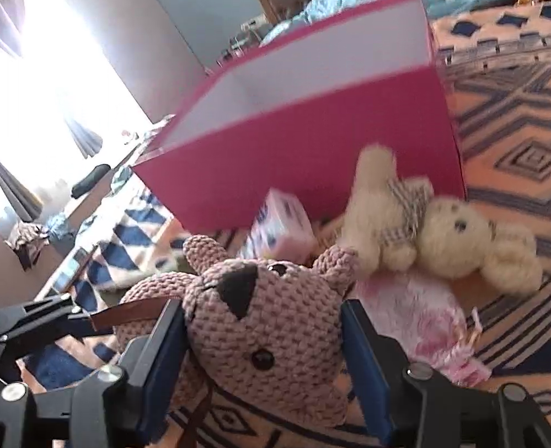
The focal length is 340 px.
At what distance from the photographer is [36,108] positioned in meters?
1.971

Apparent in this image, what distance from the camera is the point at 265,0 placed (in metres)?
2.072

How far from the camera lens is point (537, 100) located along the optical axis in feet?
0.740

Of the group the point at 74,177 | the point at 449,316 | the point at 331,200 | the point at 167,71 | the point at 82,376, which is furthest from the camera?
the point at 167,71

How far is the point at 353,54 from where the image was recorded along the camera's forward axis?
0.379m

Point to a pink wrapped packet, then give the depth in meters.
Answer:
[420,317], 0.148 meters

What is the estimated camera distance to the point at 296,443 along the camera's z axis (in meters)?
0.155

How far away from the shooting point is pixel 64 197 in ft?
7.279

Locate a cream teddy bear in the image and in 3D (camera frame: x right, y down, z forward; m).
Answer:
[442,229], at (0.081, 0.003, 0.152)

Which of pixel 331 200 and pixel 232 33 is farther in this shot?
pixel 232 33

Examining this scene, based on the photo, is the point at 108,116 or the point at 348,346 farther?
the point at 108,116

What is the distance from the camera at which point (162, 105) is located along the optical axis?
2577mm

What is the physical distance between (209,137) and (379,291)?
6.41 inches

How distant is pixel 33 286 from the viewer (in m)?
1.729

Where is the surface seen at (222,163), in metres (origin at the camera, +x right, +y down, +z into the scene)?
(-0.042, -0.048, 0.265)

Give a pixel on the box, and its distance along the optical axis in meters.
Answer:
[320, 152], 0.223 meters

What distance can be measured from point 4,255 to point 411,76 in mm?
2274

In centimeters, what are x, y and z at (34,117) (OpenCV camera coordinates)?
(-178.8, -79.8, 197.1)

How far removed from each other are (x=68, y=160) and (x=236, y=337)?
2.721 m

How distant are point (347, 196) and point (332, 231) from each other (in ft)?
0.118
